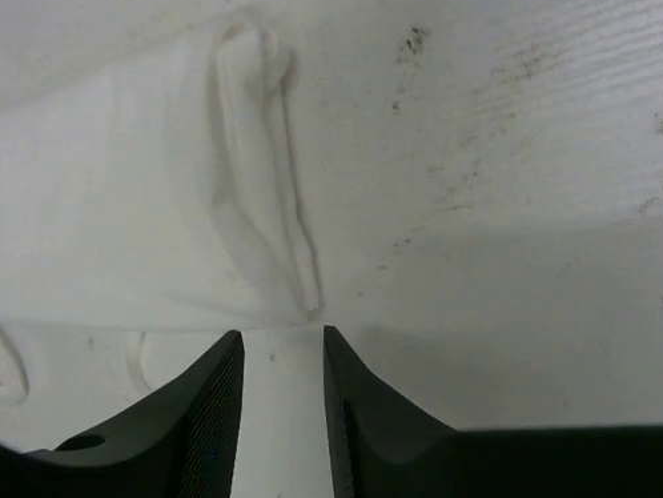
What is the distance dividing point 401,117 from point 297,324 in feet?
0.26

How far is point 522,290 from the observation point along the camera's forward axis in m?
0.15

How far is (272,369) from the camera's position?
0.636 ft

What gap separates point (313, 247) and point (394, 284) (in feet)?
0.10

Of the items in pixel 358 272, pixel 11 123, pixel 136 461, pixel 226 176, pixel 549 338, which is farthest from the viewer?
pixel 11 123

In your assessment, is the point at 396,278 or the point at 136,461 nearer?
the point at 136,461

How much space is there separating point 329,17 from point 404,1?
0.02 metres

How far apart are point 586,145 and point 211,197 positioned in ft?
0.41

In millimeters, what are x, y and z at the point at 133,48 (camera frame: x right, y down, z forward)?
(-78, -79, 204)

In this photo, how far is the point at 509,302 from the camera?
14.9 centimetres

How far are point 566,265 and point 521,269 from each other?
1.1cm

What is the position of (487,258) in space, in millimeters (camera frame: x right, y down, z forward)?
(44, 3, 151)

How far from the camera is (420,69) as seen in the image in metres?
0.15

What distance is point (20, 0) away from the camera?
9.22 inches

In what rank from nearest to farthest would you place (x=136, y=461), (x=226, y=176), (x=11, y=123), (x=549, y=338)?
(x=136, y=461) → (x=549, y=338) → (x=226, y=176) → (x=11, y=123)

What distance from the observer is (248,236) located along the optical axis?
0.624 feet

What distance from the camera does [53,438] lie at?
0.28 metres

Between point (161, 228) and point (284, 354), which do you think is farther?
point (161, 228)

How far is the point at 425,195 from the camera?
157 mm

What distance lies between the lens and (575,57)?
0.440 ft

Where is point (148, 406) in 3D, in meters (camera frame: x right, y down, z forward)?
(-0.032, 0.028, 0.089)

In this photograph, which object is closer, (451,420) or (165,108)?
(451,420)

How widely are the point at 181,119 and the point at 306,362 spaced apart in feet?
0.34
